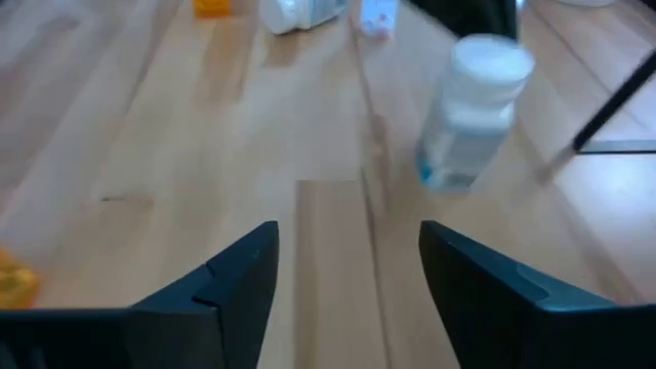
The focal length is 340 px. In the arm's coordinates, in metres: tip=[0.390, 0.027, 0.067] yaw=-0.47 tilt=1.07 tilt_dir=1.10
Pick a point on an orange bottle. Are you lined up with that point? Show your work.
Orange bottle: at (18, 281)
Where the gripper would land if lowered vertically: (350, 323)
Gap right in the image ≈ -0.164 m
Gap up in the image ≈ 0.014 m
Image right, in the arm's axes = (cos(yaw), sin(yaw)) = (cos(-0.47), sin(-0.47)) = (0.892, -0.453)
Image up, in the arm's axes = (-sin(yaw), cos(yaw)) = (0.453, 0.892)
Move = gap right × image right + gap up × image up = -0.164 × (0.892, -0.453) + 0.014 × (0.453, 0.892) = (-0.140, 0.087) m
New position = tip + move = (0.390, 0.027) + (-0.140, 0.087) = (0.250, 0.114) m
Length of the move = √((-0.140)² + 0.087²) = 0.165 m
Lined up (within 0.02 m)? 0.165 ≥ 0.02, so no
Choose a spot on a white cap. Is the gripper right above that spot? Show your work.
White cap: at (285, 18)
Where the gripper would land if lowered vertically: (350, 323)
Gap right in the image ≈ -0.053 m
Gap up in the image ≈ 0.272 m
Image right, in the arm's axes = (cos(yaw), sin(yaw)) = (cos(-0.47), sin(-0.47)) = (0.892, -0.453)
Image up, in the arm's axes = (-sin(yaw), cos(yaw)) = (0.453, 0.892)
Move = gap right × image right + gap up × image up = -0.053 × (0.892, -0.453) + 0.272 × (0.453, 0.892) = (0.076, 0.267) m
New position = tip + move = (0.390, 0.027) + (0.076, 0.267) = (0.466, 0.294) m
Length of the move = √(0.076² + 0.267²) = 0.278 m
Lined up (within 0.02 m)? 0.278 ≥ 0.02, so no
